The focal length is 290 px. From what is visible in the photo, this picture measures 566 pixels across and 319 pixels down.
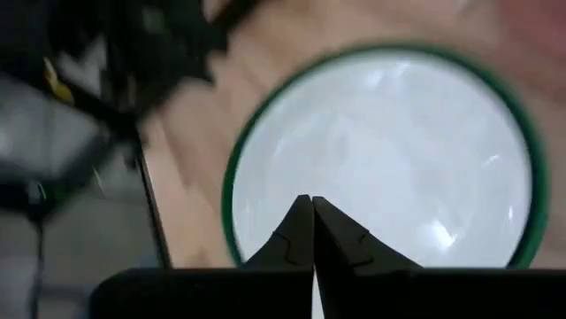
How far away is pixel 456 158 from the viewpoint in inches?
9.07

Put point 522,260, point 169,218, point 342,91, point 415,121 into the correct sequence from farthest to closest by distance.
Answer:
point 169,218 → point 342,91 → point 415,121 → point 522,260

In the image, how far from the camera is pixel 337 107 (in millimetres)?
305

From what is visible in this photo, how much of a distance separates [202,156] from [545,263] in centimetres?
36.2

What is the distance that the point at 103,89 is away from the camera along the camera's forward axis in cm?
25.7

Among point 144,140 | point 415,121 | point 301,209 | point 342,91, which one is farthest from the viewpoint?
point 144,140

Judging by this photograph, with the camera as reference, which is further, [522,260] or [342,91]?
[342,91]

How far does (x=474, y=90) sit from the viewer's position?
243mm

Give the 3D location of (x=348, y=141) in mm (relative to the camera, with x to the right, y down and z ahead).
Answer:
(61, -20, 288)

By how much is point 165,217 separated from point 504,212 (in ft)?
1.230

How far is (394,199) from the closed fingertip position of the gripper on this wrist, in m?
0.158

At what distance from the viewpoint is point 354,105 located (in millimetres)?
300

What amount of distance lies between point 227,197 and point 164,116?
0.280 m

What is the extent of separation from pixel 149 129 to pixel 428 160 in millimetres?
449

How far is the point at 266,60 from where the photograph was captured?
403 millimetres

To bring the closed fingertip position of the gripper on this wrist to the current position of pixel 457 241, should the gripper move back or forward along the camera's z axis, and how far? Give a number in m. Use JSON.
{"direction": "forward", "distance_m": 0.100}

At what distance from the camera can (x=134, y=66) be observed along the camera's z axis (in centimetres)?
24.6

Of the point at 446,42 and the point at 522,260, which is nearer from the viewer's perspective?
the point at 522,260

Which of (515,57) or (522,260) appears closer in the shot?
(522,260)

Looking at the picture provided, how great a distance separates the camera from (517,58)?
23.5cm

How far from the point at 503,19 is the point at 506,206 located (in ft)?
0.559

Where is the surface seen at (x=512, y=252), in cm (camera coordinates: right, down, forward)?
(15.2, 6.2, 19.1)

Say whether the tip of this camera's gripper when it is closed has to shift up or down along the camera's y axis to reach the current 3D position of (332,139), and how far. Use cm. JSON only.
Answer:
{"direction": "up", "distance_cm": 4.0}

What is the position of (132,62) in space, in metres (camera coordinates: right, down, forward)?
(-0.133, -0.084, 0.243)

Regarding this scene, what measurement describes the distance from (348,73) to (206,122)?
222 mm

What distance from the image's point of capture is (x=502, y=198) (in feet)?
0.673

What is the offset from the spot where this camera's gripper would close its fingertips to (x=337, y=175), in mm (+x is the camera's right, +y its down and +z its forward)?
(39, -5, 171)
